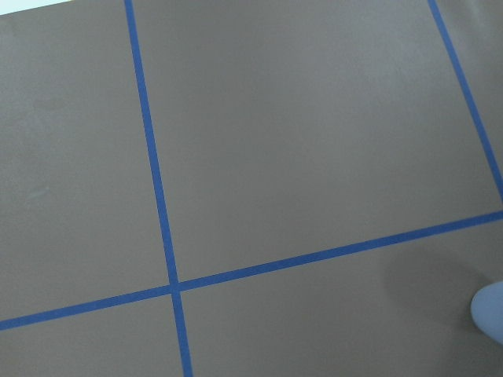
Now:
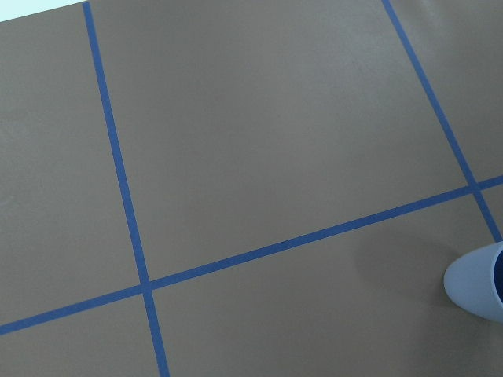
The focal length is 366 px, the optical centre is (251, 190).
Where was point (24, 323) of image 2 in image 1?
[56, 313]
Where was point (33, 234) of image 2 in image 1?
[67, 226]
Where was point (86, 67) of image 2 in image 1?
[124, 59]
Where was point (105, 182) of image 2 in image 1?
[139, 180]
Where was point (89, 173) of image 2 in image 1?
[124, 170]
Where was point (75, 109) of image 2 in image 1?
[112, 102]
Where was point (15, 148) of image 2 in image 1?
[52, 138]
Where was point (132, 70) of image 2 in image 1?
[171, 65]
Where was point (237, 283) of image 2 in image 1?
[265, 292]
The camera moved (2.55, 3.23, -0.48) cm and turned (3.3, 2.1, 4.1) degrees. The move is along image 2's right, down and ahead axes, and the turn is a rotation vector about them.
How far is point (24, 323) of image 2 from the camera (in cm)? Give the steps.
Same point in image 1: (56, 313)
Lens distortion: small
Without the rotation = (56, 313) rotated by (-3.3, -2.1, -4.1) degrees = (44, 355)
Parallax in y = 355 - 323 = 32 px
Pixels from centre = 355 - 190 = 165 px
Depth = (focal length * move down - pixels from centre * move ahead) / parallax = (366 * 3.23 - 165 * (-0.48)) / 32 = (1182.18 - (-79.2)) / 32 = 1261.38 / 32 = 39.4 cm
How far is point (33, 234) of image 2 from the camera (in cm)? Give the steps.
Same point in image 1: (67, 226)
Lens distortion: small
Without the rotation = (67, 226) rotated by (-3.3, -2.1, -4.1) degrees = (52, 262)
Parallax in y = 262 - 234 = 28 px
Pixels from centre = 262 - 190 = 72 px
Depth = (focal length * move down - pixels from centre * move ahead) / parallax = (366 * 3.23 - 72 * (-0.48)) / 28 = (1182.18 - (-34.56)) / 28 = 1216.74 / 28 = 43.5 cm
